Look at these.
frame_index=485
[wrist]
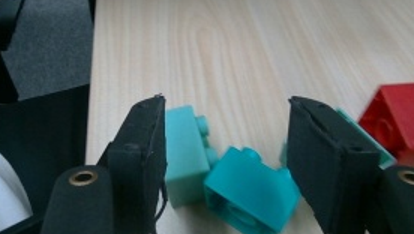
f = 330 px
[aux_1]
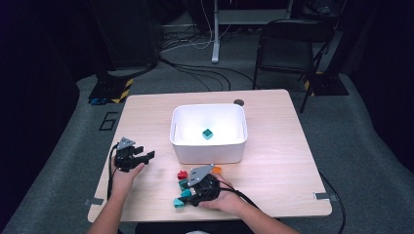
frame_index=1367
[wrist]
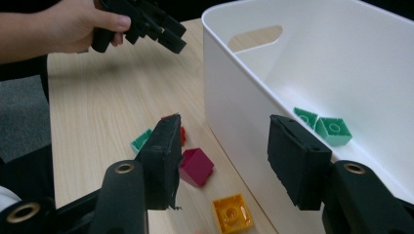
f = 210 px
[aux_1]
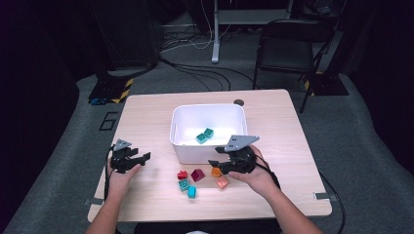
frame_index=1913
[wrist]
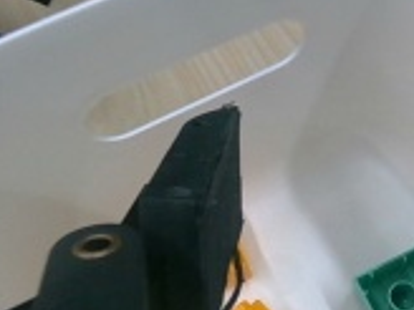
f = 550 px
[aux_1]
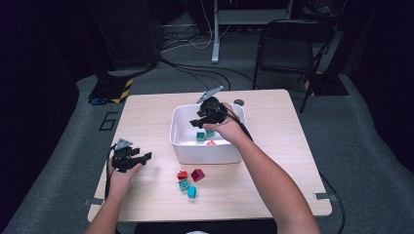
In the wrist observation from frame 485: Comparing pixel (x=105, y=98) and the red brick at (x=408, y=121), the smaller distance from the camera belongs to the red brick at (x=408, y=121).
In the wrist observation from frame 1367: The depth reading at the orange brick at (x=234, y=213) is 21cm.
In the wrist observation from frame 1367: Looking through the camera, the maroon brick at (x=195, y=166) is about 23cm away.
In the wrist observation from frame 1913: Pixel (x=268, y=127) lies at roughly 24cm from the camera.
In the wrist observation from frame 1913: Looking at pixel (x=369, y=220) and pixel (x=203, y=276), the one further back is pixel (x=369, y=220).
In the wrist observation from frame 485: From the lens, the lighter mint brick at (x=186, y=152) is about 13cm away.
